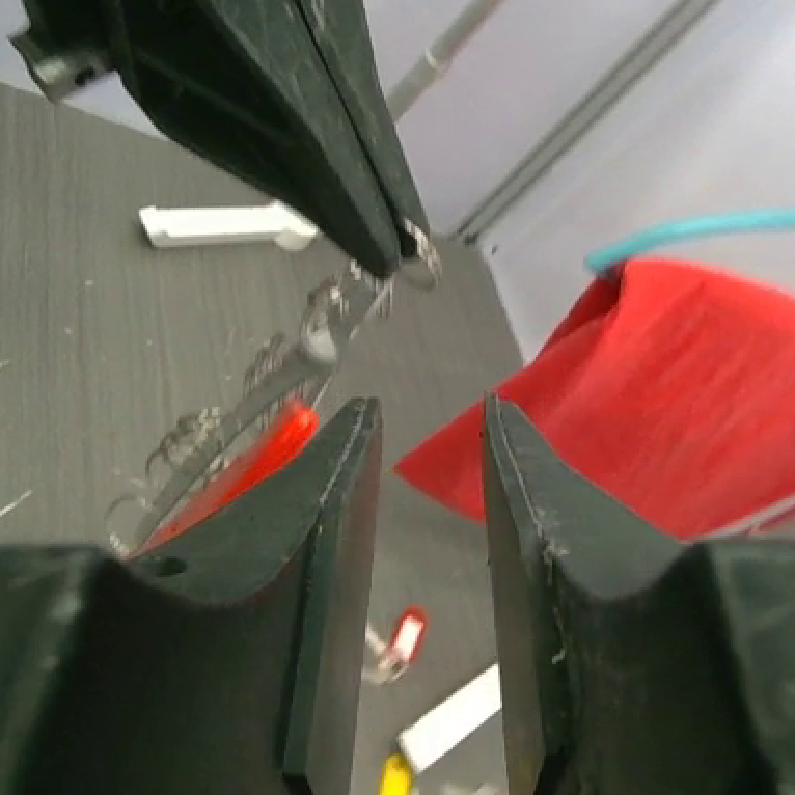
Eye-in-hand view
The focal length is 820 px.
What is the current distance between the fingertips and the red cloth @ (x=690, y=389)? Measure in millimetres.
About 425 mm
